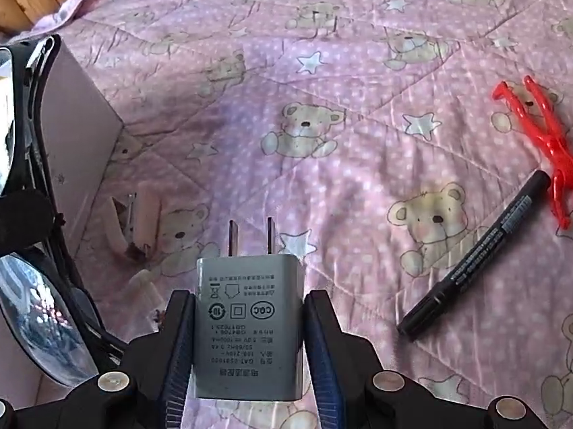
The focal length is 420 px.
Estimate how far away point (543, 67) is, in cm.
26.5
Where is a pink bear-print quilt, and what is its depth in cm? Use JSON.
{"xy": [385, 71], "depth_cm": 32.4}
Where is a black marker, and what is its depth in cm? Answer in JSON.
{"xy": [474, 264], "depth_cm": 19.8}
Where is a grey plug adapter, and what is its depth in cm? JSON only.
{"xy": [247, 327], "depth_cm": 11.0}
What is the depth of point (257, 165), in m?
0.313
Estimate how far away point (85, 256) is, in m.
0.321
